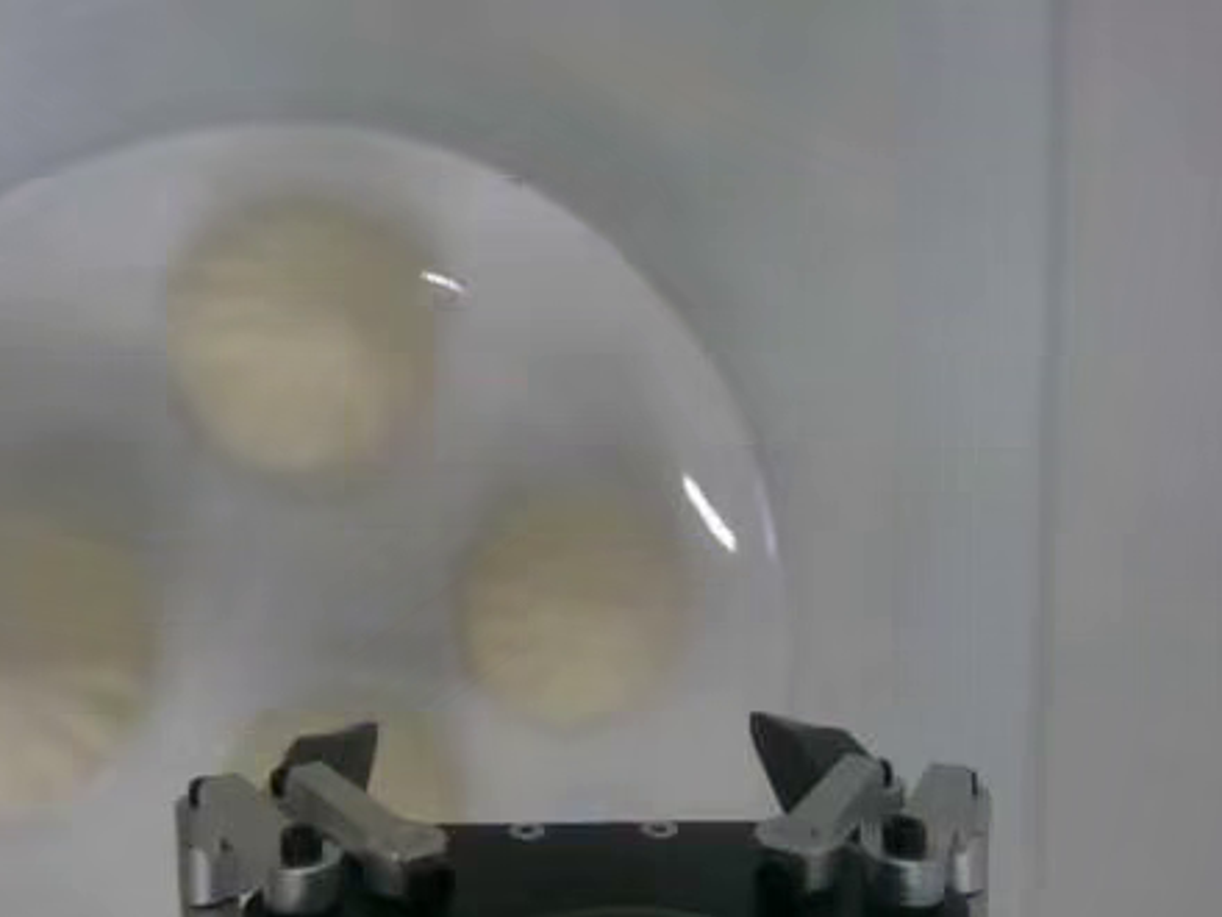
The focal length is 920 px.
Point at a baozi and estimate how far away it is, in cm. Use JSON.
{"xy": [573, 609], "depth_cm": 32.5}
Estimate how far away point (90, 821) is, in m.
0.261
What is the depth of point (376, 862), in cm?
14.9
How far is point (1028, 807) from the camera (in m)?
0.427
